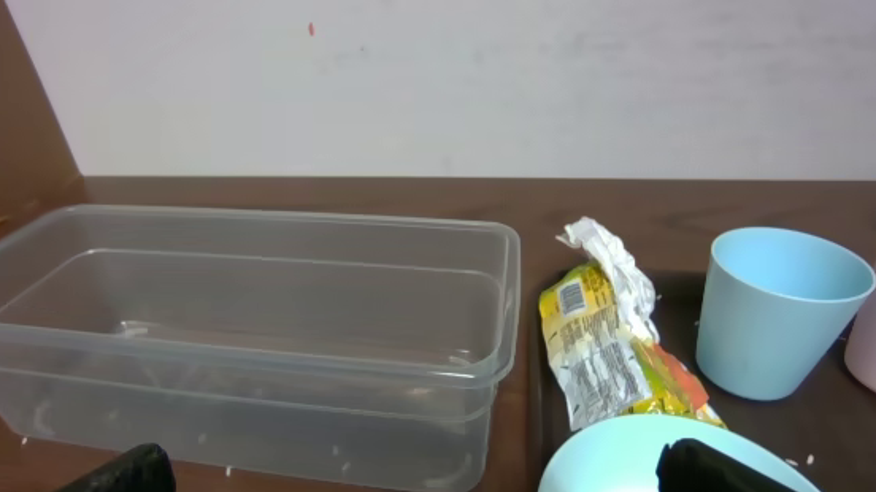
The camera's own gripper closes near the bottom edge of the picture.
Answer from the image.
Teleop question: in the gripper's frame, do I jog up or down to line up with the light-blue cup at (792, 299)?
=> Go down.
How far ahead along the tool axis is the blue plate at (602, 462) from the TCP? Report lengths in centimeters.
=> 11 cm or so.
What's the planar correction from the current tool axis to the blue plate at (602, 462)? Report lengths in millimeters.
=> The gripper should go 88 mm right and 110 mm down.
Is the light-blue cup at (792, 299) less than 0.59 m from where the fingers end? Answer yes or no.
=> yes
